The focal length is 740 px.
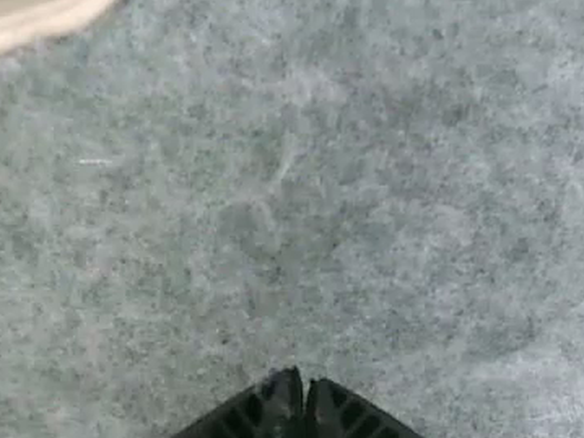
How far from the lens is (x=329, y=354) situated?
0.452ft

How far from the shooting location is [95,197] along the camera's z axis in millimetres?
136

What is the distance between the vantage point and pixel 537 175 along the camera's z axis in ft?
0.467

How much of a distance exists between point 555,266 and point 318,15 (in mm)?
66

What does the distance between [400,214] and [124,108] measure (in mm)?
54

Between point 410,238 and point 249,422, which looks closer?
point 249,422

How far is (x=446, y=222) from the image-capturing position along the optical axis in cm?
14.1

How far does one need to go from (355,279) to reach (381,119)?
0.031 meters

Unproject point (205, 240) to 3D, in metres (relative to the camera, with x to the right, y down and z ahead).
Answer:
(-0.016, 0.004, 0.137)

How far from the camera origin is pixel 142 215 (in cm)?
13.7

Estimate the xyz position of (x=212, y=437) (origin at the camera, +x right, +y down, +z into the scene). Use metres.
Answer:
(-0.012, 0.032, 0.108)

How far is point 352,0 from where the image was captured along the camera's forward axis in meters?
0.141

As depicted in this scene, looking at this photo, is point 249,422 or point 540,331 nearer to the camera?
point 249,422

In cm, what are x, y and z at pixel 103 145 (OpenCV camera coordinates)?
(-3.4, -1.3, 13.7)

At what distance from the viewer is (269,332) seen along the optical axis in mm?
137

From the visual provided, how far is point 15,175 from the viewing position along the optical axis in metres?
0.136

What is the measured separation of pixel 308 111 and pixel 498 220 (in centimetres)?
4.2

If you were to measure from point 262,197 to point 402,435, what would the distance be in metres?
0.053

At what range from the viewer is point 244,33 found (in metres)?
0.140
